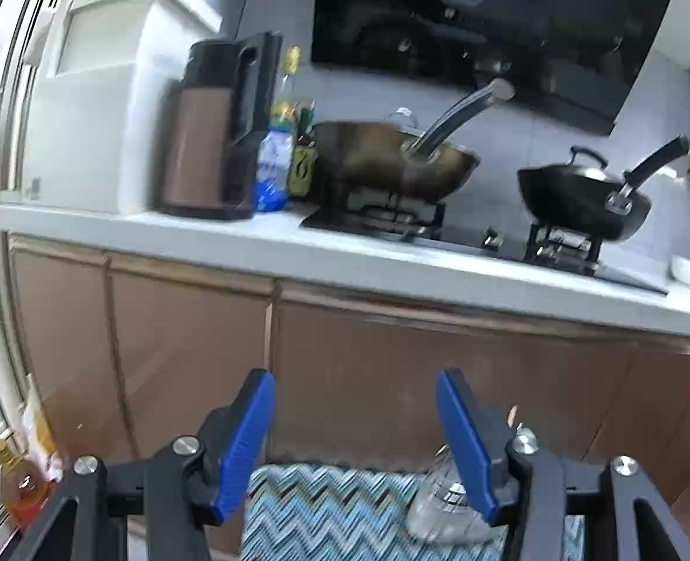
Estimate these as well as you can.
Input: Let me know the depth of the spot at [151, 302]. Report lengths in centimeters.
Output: about 44.4 cm
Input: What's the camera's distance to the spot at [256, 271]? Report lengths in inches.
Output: about 16.5 in
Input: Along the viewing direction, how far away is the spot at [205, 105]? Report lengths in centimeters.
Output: about 41.6 cm
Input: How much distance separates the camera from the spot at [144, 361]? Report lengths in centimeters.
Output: about 47.2 cm
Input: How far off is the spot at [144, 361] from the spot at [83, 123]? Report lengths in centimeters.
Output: about 36.4 cm
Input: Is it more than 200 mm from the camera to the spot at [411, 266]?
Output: yes
